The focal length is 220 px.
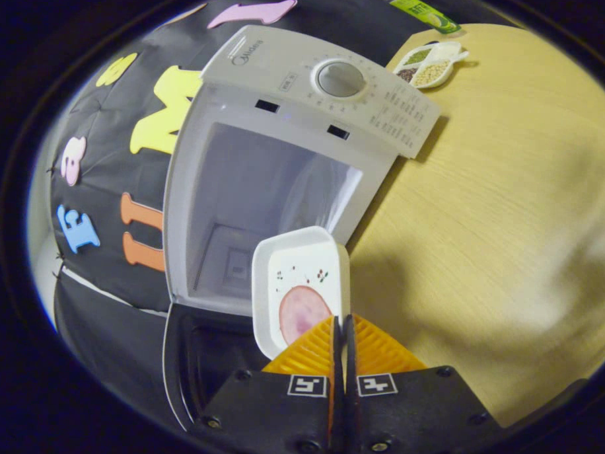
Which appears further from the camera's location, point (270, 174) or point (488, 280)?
point (270, 174)

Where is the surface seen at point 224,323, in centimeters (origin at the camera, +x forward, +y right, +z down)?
(27.4, -12.3, 16.1)

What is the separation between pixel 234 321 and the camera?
28.1 cm

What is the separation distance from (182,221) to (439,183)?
29.0cm

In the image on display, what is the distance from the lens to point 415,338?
0.507ft

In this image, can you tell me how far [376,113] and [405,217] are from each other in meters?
0.131

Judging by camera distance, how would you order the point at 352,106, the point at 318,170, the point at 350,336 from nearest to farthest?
1. the point at 350,336
2. the point at 352,106
3. the point at 318,170

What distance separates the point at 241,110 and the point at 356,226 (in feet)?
0.697

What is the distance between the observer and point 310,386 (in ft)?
0.193

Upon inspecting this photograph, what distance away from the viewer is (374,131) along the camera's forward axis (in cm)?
17.1

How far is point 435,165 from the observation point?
186 millimetres

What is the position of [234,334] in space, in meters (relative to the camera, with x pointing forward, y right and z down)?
(0.266, -0.109, 0.178)

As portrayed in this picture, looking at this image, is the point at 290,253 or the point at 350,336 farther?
the point at 290,253

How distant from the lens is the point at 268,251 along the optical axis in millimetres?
259

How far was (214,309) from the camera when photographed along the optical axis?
29.1cm

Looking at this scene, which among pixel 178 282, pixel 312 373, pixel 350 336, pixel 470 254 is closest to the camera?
pixel 312 373

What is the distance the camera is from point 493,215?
0.387 feet

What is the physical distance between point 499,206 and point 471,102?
14.9cm

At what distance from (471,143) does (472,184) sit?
5.2 cm

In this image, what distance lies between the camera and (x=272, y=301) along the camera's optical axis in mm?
233

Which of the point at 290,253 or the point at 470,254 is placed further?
the point at 290,253

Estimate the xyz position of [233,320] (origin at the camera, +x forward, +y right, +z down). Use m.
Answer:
(0.283, -0.111, 0.158)

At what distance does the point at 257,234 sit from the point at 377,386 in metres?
0.519
